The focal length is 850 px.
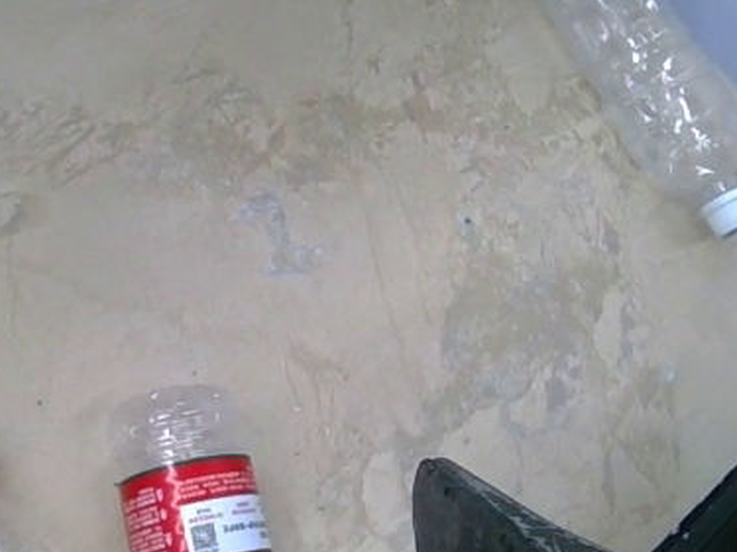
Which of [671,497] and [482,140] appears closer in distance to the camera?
[671,497]

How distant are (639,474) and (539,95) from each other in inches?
9.89

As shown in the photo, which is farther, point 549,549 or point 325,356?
point 325,356

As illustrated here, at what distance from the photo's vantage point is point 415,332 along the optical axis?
0.489 meters

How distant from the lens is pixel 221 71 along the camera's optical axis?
1.714ft

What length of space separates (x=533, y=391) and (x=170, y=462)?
22.8 centimetres

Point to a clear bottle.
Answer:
(649, 71)

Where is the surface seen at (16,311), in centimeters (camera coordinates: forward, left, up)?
(42.0, 18.4, -1.8)

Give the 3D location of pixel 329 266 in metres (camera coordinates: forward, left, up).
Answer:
(0.489, 0.024, 0.005)

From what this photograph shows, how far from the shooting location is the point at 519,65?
1.962 ft

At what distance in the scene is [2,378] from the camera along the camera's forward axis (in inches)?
15.88

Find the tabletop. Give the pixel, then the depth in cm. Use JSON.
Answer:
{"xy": [162, 154], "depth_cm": 48.6}

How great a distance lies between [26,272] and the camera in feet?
1.411

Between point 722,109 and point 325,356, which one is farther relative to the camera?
point 722,109

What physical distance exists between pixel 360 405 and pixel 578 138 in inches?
9.63

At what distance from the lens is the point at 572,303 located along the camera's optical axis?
0.531m

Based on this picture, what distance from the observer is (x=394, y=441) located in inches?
18.03

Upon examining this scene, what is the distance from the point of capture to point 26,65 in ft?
1.580

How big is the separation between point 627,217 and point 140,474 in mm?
359
